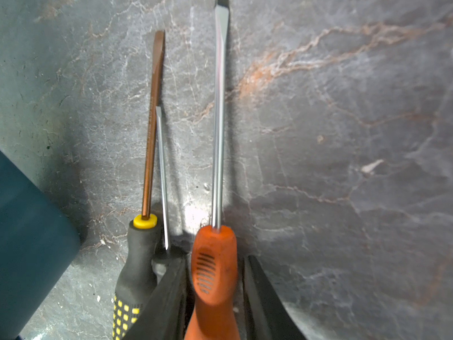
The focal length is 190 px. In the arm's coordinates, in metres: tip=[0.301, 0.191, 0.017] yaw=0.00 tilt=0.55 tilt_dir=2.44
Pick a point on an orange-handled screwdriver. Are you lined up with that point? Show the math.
Orange-handled screwdriver: at (218, 147)
Where the gripper would land: (222, 275)
Error right in the image ≈ -0.004 m
Error up in the image ≈ 0.059 m
Image right, in the arm's axes = (cos(yaw), sin(yaw)) = (cos(0.00), sin(0.00)) = (1.000, 0.000)
Image up, in the arm's axes = (-sin(yaw), cos(yaw)) = (0.000, 1.000)
Move = error right * image right + error up * image up = -0.004 * (1.000, 0.000) + 0.059 * (0.000, 1.000) = (-0.004, 0.059) m
New position = tip + move = (0.301, 0.191) + (-0.004, 0.059) = (0.297, 0.250) m
Length of the move = sqrt((-0.004)^2 + 0.059^2) = 0.059 m
Lined up (within 0.02 m)? 0.059 >= 0.02, so no
